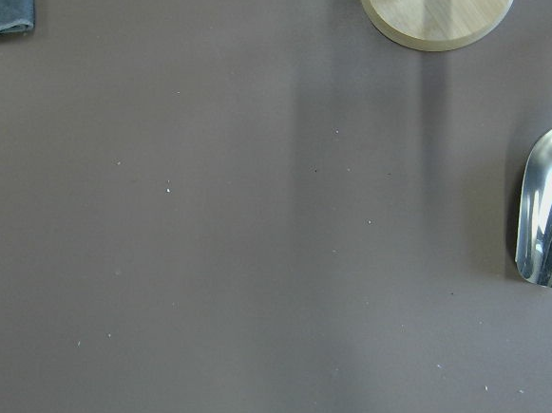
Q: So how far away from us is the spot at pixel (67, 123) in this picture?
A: 18.5 in.
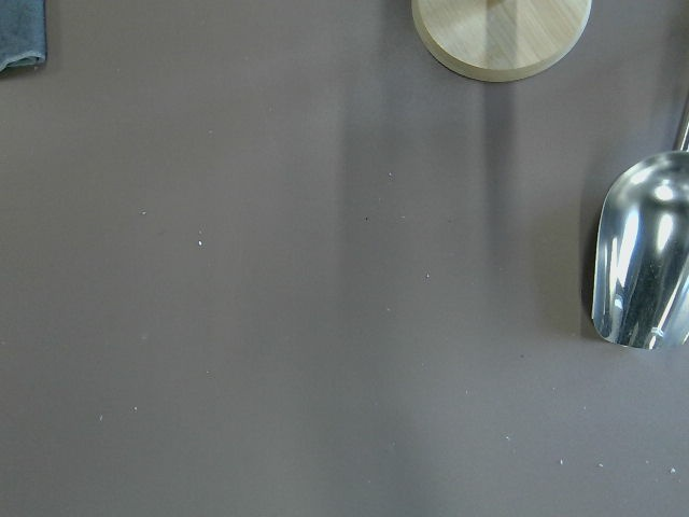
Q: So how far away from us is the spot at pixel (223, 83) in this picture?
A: 18.0 in.
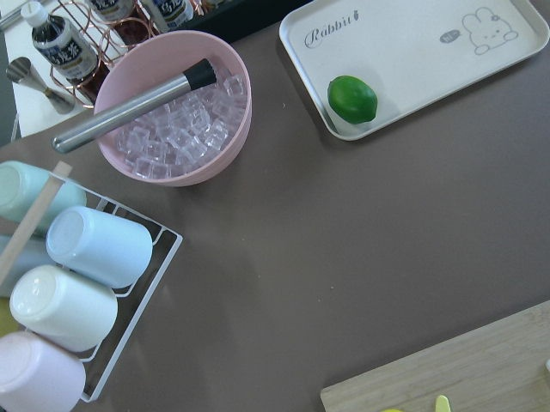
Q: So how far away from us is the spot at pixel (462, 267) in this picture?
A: 18.0 in.
